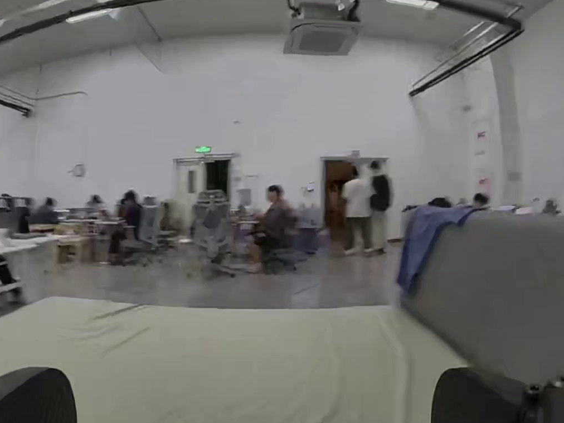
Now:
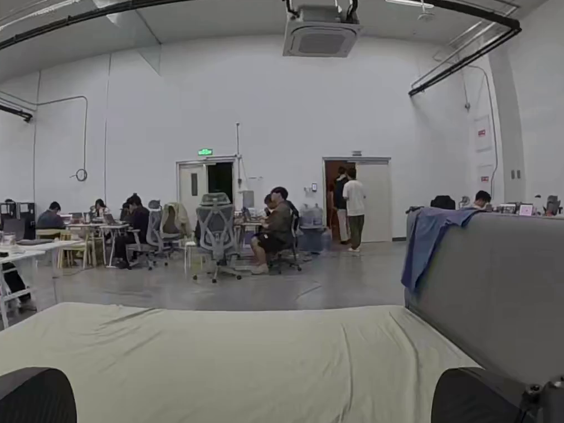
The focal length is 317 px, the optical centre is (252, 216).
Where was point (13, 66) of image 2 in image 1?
[13, 60]
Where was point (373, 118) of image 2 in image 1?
[372, 118]
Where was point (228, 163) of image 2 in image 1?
[226, 161]
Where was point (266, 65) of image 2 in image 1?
[266, 63]
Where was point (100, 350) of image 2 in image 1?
[87, 344]
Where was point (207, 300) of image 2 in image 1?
[201, 298]
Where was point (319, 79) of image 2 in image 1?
[318, 78]
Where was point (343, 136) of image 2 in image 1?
[341, 136]
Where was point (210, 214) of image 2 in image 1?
[206, 212]
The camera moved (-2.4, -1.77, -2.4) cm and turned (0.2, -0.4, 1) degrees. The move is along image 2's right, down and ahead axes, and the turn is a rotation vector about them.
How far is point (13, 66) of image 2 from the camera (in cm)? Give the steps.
Same point in image 1: (13, 60)
Lens distortion: too large to triangulate
Estimated depth ≈ 691.2 cm
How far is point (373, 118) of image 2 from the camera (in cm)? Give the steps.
Same point in image 1: (372, 118)
Lens distortion: too large to triangulate
Estimated depth ≈ 727.4 cm
